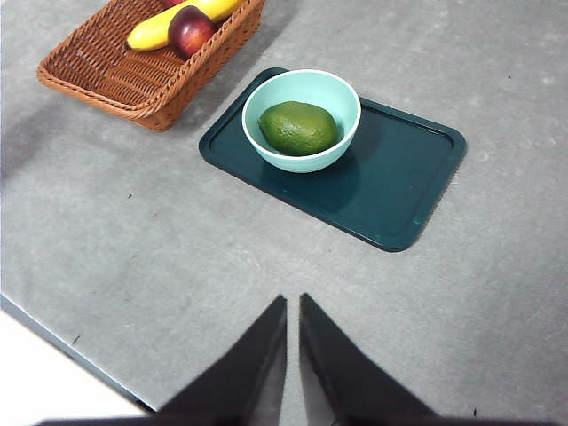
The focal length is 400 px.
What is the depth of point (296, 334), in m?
0.352
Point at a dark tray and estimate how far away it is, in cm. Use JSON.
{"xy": [379, 193], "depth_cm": 41.1}
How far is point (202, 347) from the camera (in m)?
0.357
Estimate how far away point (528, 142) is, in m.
0.424
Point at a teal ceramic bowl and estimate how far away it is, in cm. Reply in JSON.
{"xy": [322, 89], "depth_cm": 43.5}
